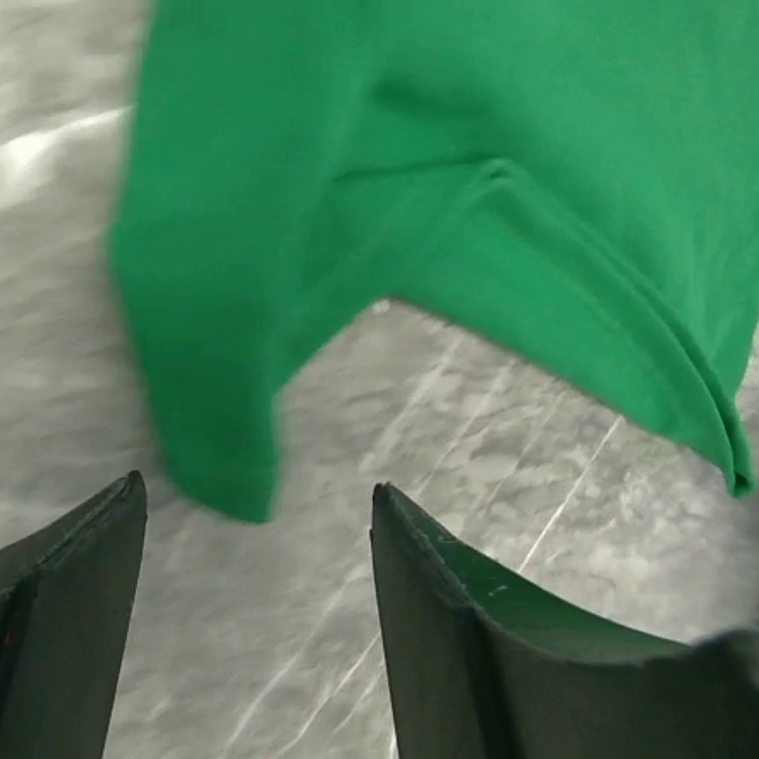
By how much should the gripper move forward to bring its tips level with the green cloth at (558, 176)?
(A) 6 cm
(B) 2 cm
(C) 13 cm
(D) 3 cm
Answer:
C
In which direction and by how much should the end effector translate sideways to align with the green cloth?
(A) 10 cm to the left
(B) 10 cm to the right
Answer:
B
